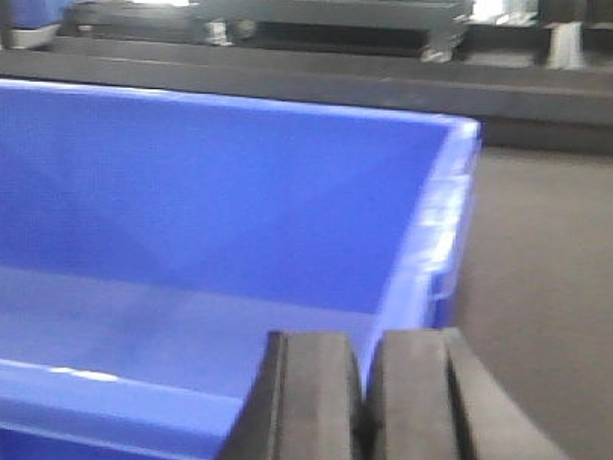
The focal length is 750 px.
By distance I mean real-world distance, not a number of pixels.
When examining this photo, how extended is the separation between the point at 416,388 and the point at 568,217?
71.8cm

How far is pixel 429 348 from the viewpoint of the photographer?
0.107 metres

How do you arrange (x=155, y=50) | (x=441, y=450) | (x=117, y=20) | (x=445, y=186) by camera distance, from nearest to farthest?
(x=441, y=450)
(x=445, y=186)
(x=155, y=50)
(x=117, y=20)

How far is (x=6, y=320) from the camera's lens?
0.600m

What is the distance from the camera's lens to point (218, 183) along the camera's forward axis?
1.955ft

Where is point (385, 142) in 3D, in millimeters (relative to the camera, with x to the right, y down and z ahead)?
(58, -65, 548)

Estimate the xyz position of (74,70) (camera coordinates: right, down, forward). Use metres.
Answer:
(-0.358, -0.249, 1.176)

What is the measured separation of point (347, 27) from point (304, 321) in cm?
128.0

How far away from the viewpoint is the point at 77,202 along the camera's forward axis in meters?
0.636

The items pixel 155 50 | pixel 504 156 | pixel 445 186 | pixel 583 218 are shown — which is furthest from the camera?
pixel 155 50

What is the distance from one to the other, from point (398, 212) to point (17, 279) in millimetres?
331

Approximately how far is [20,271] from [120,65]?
1.847ft

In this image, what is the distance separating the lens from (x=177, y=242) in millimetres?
625

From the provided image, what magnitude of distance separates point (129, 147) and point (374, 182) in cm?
19.9

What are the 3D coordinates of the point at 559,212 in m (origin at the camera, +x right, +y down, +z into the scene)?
(0.268, -0.018, 0.780)

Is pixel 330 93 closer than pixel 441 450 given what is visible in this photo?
No

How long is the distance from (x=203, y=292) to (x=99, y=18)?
1.120 metres

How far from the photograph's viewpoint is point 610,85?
1.069 meters

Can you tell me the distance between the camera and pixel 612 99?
90.3 cm

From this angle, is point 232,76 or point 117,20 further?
point 117,20

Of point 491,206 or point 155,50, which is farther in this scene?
point 155,50

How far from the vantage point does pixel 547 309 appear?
1.992ft

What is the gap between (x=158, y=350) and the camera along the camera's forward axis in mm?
561
